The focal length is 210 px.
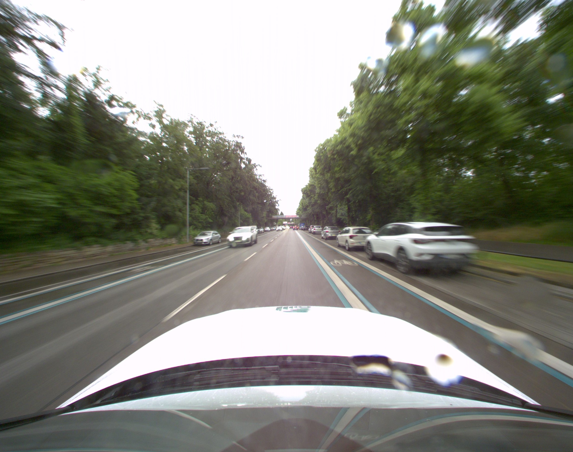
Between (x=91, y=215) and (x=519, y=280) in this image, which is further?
(x=91, y=215)

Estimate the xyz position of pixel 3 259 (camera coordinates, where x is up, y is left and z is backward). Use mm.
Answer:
(-1424, 11897, -8883)

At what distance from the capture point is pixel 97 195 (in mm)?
12733

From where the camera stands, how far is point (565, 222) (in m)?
10.6

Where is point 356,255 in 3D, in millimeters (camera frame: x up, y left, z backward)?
(-1507, -3319, -10764)

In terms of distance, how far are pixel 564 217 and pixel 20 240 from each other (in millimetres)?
28696

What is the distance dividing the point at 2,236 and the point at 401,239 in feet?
50.3

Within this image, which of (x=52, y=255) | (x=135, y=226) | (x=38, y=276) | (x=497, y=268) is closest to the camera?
(x=497, y=268)

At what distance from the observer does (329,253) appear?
1138cm

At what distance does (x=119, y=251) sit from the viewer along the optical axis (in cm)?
1468

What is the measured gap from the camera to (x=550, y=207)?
12238mm

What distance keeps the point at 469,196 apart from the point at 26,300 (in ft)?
77.4

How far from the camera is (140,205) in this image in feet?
59.9

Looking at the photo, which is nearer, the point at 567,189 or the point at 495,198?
the point at 567,189

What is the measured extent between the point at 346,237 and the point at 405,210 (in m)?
14.9

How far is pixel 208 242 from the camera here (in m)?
21.0

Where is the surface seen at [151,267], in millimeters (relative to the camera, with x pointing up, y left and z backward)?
(-1835, 6043, -9287)

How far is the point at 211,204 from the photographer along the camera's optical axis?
30244 millimetres

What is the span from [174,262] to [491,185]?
941 inches

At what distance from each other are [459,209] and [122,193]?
23.4m

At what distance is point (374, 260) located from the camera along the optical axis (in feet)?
29.9

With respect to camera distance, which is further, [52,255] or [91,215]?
[91,215]

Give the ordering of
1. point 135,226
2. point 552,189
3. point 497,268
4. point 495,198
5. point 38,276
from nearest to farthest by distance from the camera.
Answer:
point 497,268 → point 38,276 → point 552,189 → point 495,198 → point 135,226
